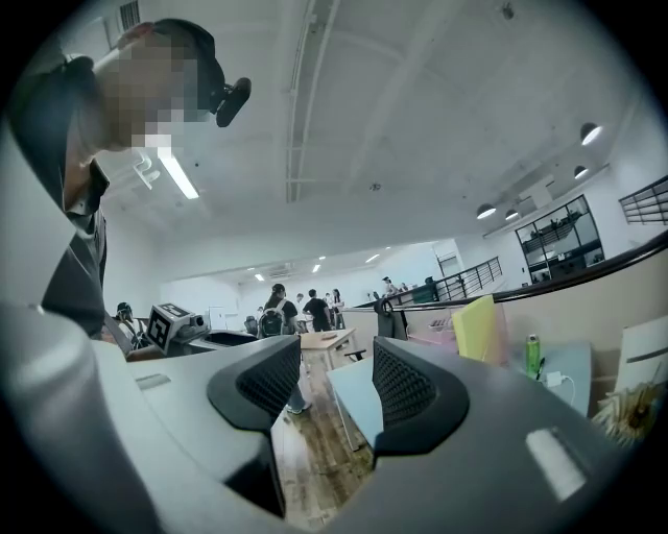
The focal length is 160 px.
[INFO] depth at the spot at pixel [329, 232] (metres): 3.2
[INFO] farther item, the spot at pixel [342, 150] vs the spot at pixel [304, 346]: spot at pixel [342, 150]
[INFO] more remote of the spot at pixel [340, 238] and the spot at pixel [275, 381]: spot at pixel [340, 238]
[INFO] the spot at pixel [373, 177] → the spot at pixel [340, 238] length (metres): 1.5
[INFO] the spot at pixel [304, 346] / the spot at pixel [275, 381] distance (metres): 2.1
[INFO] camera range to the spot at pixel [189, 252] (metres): 2.5
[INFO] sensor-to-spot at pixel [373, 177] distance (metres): 3.1
